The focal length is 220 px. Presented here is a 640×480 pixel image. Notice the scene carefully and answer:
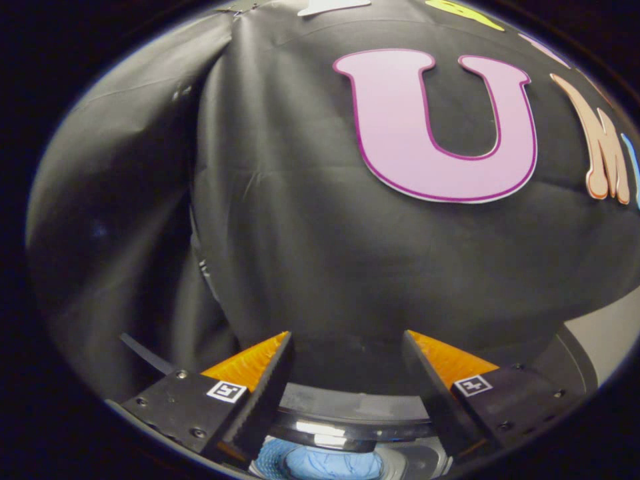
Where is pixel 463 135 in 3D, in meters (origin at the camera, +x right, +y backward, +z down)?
(0.151, -0.177, -0.137)

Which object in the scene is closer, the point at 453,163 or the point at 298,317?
the point at 453,163

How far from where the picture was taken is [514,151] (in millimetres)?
151

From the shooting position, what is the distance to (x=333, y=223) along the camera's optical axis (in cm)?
27.1

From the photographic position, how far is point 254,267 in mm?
315

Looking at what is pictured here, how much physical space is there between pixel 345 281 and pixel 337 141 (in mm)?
206

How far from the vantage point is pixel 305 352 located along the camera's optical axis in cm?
32.5

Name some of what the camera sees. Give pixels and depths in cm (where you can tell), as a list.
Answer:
- washing machine (352, 417)
- black booth wall (319, 253): 28.7 cm

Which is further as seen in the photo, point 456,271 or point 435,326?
point 435,326

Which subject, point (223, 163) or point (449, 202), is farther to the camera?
point (223, 163)

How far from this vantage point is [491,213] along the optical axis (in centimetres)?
19.3

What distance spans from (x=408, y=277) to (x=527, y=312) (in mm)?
212

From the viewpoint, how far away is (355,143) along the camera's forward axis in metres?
0.235

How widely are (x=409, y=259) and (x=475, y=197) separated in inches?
4.66

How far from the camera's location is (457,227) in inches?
8.53

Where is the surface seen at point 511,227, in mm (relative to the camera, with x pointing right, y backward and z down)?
(223, -184, -21)

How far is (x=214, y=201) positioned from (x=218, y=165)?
0.060m

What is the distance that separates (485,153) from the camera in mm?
172
